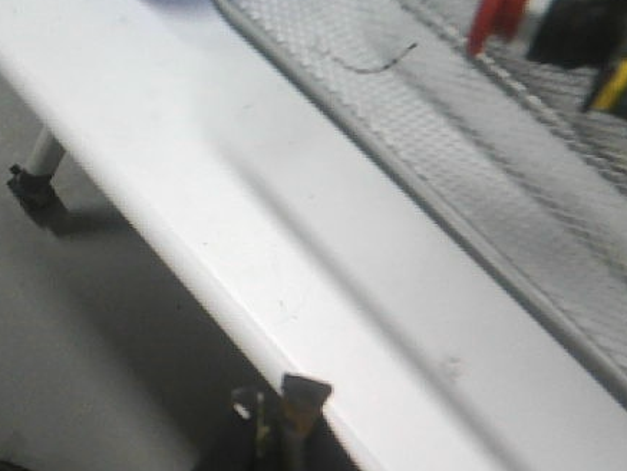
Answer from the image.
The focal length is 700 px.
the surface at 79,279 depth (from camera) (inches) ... 39.8
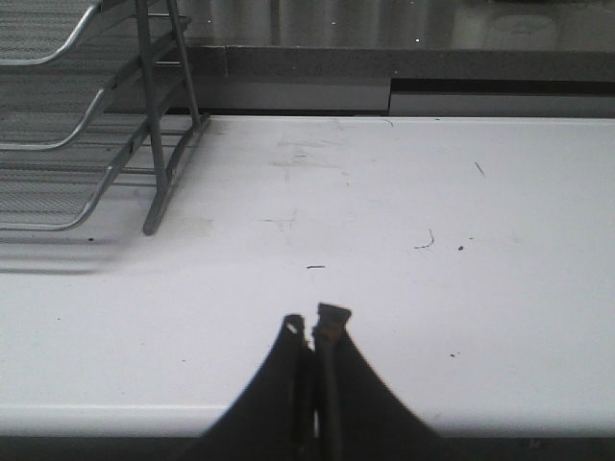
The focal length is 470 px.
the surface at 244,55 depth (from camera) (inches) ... 24.4
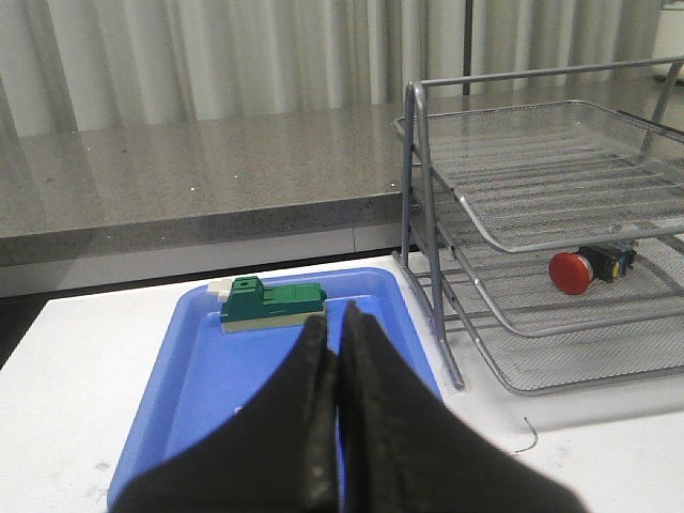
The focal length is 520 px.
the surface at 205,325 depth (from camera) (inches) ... 24.1
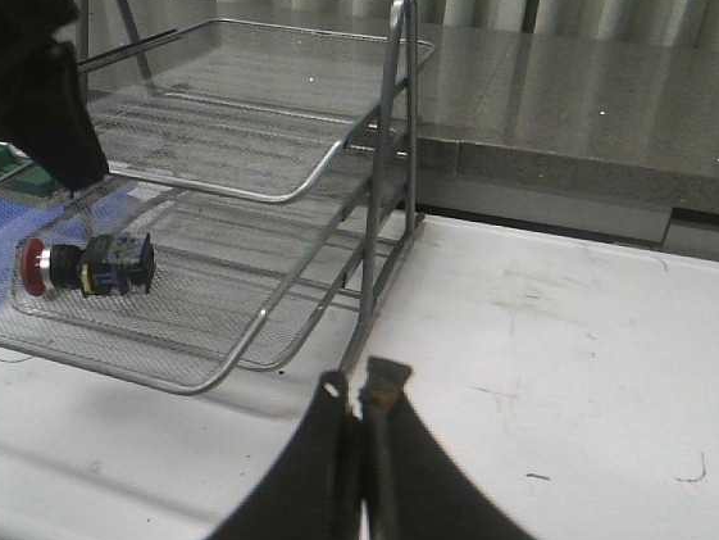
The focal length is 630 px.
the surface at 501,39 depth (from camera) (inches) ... 43.9
